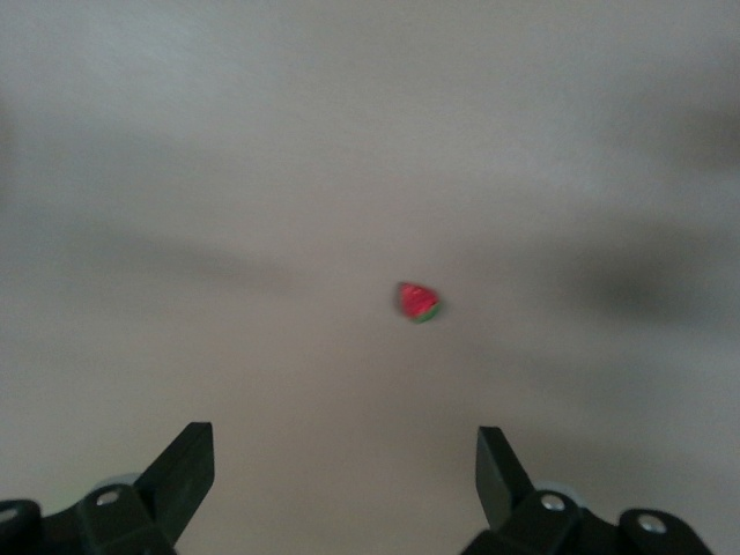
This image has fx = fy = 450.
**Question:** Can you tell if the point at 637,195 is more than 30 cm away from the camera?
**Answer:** yes

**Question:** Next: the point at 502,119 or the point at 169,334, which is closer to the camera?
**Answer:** the point at 502,119

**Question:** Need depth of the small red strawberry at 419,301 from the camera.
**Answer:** 40.2 cm

